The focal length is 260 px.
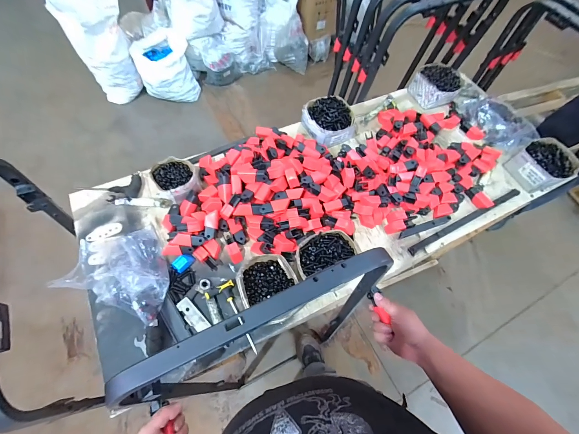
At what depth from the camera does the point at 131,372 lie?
0.342 m

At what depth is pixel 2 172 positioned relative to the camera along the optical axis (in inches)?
21.71

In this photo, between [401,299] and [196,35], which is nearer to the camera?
[401,299]

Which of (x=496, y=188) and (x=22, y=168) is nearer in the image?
(x=496, y=188)

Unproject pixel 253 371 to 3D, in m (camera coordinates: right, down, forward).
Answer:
(-0.174, 0.757, 1.278)

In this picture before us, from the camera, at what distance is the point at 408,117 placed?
1101mm

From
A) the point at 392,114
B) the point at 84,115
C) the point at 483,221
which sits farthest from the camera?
the point at 84,115

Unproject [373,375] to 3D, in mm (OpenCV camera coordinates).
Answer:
(420, 794, 1304)

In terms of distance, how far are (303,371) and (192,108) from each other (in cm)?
210.3

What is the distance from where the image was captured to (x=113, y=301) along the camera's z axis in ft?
2.210

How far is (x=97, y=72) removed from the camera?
2.012 metres

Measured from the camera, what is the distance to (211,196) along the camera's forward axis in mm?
767

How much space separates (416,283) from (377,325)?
4.163ft

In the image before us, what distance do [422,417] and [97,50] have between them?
2952mm

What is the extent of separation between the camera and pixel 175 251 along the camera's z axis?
73.3 centimetres

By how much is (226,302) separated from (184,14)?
7.711 feet

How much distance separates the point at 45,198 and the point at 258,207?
20.94 inches

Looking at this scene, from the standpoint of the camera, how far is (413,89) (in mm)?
1206

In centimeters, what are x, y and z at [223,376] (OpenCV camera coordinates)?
(-31.8, 77.0, 125.3)

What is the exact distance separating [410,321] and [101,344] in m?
0.707

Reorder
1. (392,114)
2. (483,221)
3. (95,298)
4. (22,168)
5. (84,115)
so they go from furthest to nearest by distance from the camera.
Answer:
(84,115)
(22,168)
(392,114)
(483,221)
(95,298)

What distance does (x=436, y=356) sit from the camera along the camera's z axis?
0.464 metres

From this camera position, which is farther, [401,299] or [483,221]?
[401,299]
